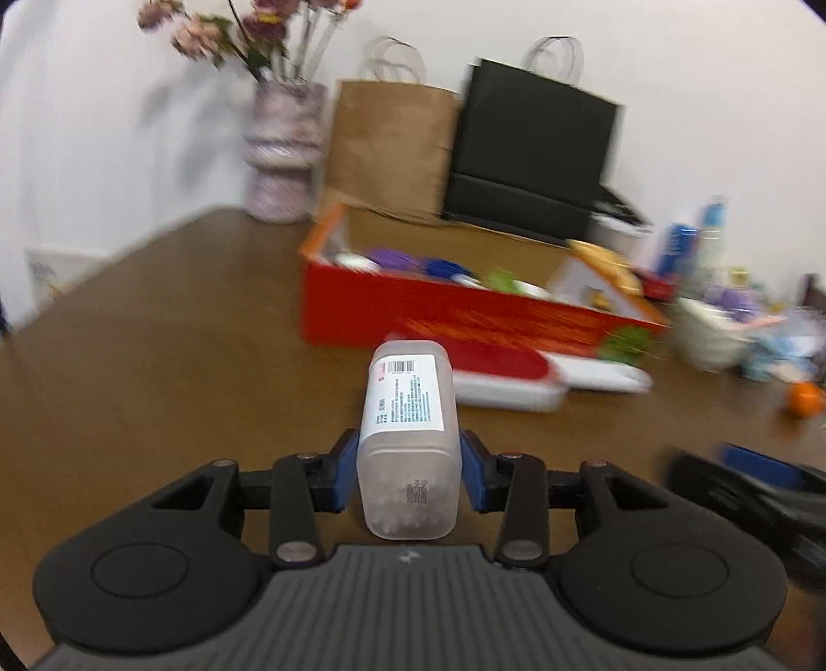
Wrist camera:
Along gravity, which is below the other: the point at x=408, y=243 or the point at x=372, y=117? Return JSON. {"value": "point at x=408, y=243"}
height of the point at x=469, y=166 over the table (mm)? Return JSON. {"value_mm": 141}
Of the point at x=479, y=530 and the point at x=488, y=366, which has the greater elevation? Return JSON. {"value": "point at x=488, y=366"}
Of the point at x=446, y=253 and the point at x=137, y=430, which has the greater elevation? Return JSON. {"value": "point at x=446, y=253"}
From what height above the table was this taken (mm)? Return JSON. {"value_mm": 171}
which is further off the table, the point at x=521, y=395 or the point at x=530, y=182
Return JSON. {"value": "point at x=530, y=182"}
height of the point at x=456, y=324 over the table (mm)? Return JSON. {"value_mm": 40}
